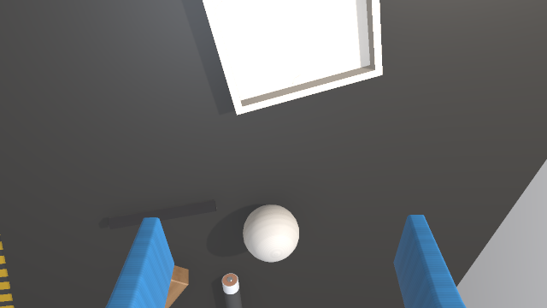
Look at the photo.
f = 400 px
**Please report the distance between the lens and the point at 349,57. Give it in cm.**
25.4

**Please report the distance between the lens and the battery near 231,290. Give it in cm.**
34.6

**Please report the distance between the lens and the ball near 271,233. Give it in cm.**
28.3

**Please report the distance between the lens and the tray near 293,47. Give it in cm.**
24.4

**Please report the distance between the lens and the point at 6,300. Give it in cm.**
32.4

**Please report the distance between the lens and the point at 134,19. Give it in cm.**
22.0

